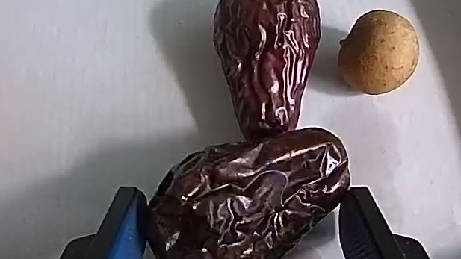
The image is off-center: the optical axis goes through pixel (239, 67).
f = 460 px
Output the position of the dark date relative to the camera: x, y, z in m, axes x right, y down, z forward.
(0.009, -0.008, 0.134)
